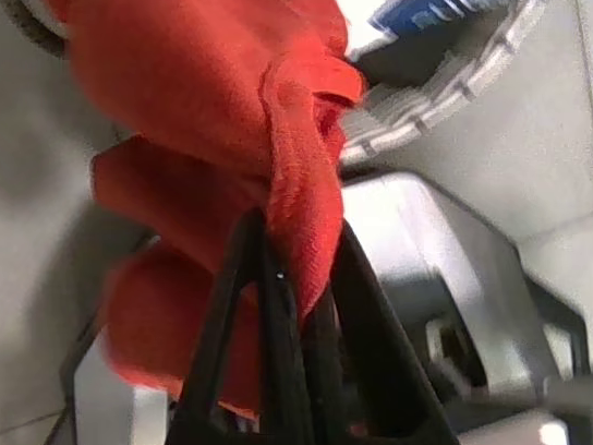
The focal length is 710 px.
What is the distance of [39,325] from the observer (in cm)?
84.2

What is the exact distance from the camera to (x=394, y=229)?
2.135 ft

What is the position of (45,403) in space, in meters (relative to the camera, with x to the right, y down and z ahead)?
(-0.315, 0.226, 0.860)

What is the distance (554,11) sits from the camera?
0.970m

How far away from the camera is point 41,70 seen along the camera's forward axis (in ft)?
2.601

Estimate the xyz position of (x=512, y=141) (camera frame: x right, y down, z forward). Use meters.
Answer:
(0.285, -0.107, 0.986)

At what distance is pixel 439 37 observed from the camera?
1.830 feet

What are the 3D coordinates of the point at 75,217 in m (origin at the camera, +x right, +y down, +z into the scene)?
(-0.264, -0.006, 0.832)

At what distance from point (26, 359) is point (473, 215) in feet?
1.804

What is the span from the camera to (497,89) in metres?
0.966

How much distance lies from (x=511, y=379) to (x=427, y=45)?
13.64 inches

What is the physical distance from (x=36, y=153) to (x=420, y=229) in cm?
44.7

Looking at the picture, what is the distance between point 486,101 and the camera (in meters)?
0.964

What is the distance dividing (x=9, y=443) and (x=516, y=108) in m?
0.787

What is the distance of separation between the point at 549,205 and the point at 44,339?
0.698 metres

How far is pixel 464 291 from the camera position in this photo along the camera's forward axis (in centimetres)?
68.5

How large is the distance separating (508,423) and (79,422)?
1.156 feet

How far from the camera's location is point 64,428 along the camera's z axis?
62.0 cm
